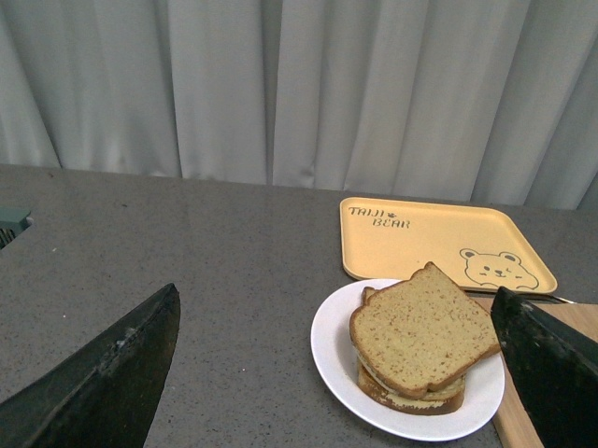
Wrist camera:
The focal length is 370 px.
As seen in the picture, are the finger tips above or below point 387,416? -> Above.
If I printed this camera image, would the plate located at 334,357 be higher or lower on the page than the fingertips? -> Lower.
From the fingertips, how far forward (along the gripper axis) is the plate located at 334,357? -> 0.192 meters.
